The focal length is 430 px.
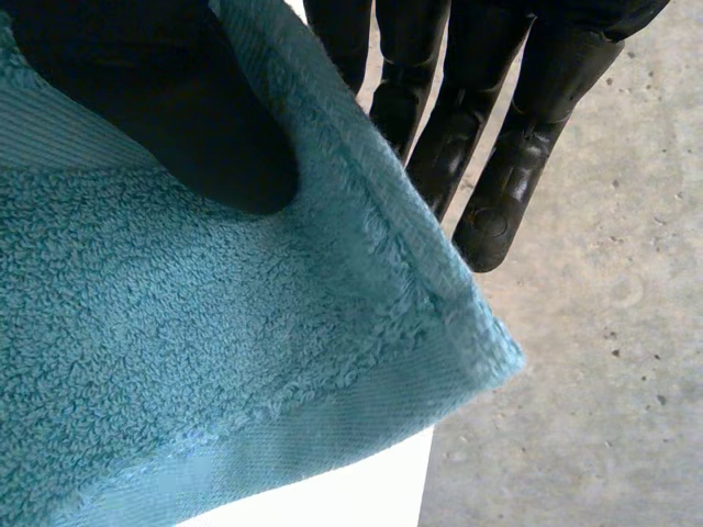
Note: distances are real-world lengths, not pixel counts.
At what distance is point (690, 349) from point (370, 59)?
0.468 meters

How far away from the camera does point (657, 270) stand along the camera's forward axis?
45.1cm

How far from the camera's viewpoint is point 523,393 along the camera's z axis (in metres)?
0.532

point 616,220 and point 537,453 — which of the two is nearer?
point 616,220

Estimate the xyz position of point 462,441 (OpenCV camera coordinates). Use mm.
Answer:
(153, 242, 573)

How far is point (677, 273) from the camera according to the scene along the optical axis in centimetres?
44.6

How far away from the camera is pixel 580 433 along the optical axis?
52.4cm

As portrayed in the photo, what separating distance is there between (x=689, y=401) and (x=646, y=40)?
38.5 centimetres

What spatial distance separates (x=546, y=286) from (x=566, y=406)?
0.157 meters

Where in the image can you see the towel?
(220, 362)

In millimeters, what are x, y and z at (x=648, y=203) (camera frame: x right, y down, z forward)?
(306, -57, 436)

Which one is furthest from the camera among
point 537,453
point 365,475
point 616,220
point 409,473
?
point 537,453

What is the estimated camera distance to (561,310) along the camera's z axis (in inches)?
19.30

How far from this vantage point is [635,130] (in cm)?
42.1

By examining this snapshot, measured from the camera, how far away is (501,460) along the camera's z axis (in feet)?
1.853

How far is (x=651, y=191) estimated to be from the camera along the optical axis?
43.2cm

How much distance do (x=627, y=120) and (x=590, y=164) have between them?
0.167 ft

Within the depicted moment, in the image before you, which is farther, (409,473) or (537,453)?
(537,453)
